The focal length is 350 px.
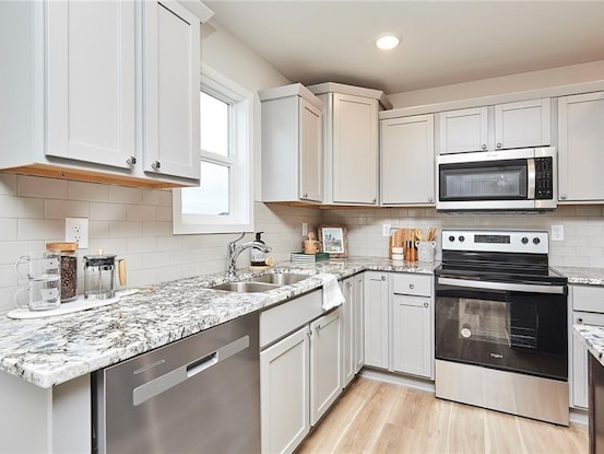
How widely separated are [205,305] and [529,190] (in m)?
2.31

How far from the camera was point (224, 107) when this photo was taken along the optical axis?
252 centimetres

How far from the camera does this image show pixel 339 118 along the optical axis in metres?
2.89

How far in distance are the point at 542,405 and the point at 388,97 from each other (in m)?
2.78

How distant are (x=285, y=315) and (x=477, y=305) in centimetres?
142

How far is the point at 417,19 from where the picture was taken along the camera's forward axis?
212 cm

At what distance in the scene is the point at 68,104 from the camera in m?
1.19

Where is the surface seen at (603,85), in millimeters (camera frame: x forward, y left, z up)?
(2284, -2066, 966)

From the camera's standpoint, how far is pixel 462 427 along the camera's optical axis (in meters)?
2.10

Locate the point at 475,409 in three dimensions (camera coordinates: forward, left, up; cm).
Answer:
(230, -118, -123)

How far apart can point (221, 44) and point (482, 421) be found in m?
2.92

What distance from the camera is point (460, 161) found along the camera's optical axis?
2634mm

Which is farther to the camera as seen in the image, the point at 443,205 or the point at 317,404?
the point at 443,205

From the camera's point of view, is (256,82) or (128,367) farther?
(256,82)

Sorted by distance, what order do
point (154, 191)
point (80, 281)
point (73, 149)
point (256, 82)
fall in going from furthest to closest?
point (256, 82)
point (154, 191)
point (80, 281)
point (73, 149)

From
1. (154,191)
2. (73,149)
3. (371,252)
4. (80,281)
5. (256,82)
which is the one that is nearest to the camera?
(73,149)

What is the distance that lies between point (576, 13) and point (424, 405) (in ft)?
8.67

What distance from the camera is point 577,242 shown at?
2.60m

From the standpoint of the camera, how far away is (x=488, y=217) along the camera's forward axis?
2.89 meters

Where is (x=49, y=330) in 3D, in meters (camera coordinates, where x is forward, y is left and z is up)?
(1.06, 0.73, -0.30)

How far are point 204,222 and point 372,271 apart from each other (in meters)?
1.30

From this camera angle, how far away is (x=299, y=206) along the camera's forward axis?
122 inches

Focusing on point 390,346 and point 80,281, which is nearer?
point 80,281
